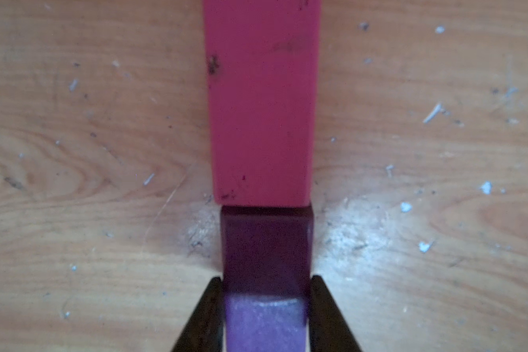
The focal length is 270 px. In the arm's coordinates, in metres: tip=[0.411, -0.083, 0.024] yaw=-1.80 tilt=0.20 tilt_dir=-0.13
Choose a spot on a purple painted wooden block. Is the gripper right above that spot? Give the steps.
Purple painted wooden block: at (266, 329)
Where the gripper would land: (266, 289)
Gap right in the picture ≈ 0.000 m
Gap up in the picture ≈ -0.008 m
Picture right, in the arm's axes = (cos(yaw), sin(yaw)) = (cos(-1.80), sin(-1.80)) = (-0.227, -0.974)
Picture up, in the arm's axes = (-sin(yaw), cos(yaw)) = (0.974, -0.227)
Move = gap right × picture right + gap up × picture up = 0.000 × (-0.227, -0.974) + (-0.008) × (0.974, -0.227) = (-0.008, 0.002) m
New position = tip + move = (0.411, -0.083) + (-0.008, 0.002) = (0.403, -0.081) m
Length of the move = √((-0.008)² + 0.002²) = 0.008 m
Lined up (within 0.02 m)? 0.008 < 0.02, so yes
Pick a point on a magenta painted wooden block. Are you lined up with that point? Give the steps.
Magenta painted wooden block: at (262, 82)
Where the gripper would land: (266, 289)
Gap right in the picture ≈ -0.001 m
Gap up in the picture ≈ 0.069 m
Picture right, in the arm's axes = (cos(yaw), sin(yaw)) = (cos(-1.80), sin(-1.80)) = (-0.227, -0.974)
Picture up, in the arm's axes = (-sin(yaw), cos(yaw)) = (0.974, -0.227)
Move = gap right × picture right + gap up × picture up = -0.001 × (-0.227, -0.974) + 0.069 × (0.974, -0.227) = (0.067, -0.015) m
New position = tip + move = (0.411, -0.083) + (0.067, -0.015) = (0.478, -0.098) m
Length of the move = √(0.067² + (-0.015)²) = 0.069 m
Lined up (within 0.02 m)? 0.069 ≥ 0.02, so no
